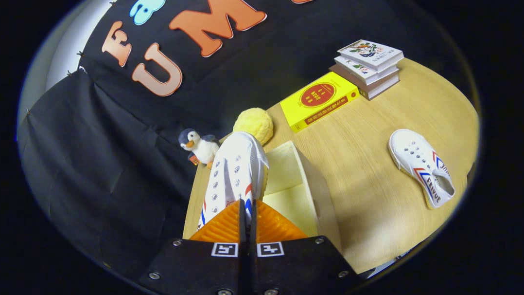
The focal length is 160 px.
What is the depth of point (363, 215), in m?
0.20
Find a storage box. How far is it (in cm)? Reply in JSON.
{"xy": [297, 194], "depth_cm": 33.7}
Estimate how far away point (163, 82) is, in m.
0.76
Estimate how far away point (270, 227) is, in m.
0.09
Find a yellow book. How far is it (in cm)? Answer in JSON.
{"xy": [331, 91], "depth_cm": 46.8}
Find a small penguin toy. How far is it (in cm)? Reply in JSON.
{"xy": [201, 146], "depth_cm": 68.0}
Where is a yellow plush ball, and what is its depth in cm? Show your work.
Location: (253, 122)
Edges: (238, 116), (272, 132)
Span in the image = √((272 - 238)² + (132 - 116)²) = 38 px
Physical span ≈ 13.7 cm
Distance from the camera = focal length × physical span / span in the image = 160 × 13.7 / 38 = 57.7 cm
